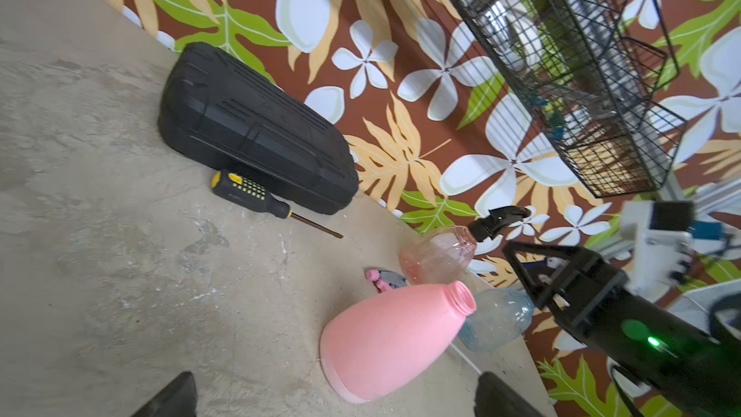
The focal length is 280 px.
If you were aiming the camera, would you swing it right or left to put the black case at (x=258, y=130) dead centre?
left
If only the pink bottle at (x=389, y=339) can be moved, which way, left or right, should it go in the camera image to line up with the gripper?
left
